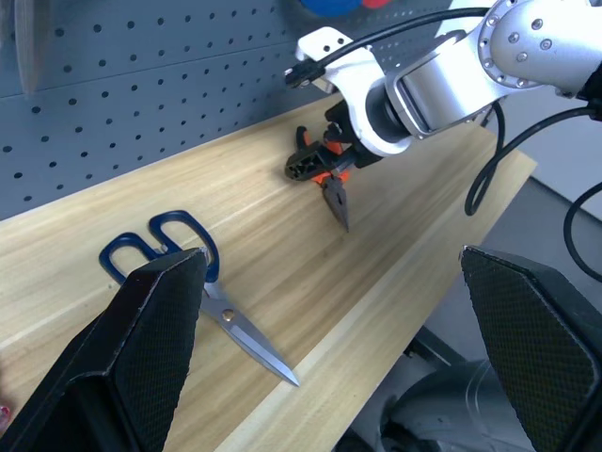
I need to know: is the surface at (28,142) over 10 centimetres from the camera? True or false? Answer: true
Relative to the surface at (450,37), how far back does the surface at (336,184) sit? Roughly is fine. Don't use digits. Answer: fifteen centimetres
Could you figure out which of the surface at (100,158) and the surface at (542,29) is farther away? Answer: the surface at (100,158)
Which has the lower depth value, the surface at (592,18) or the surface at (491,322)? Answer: the surface at (491,322)
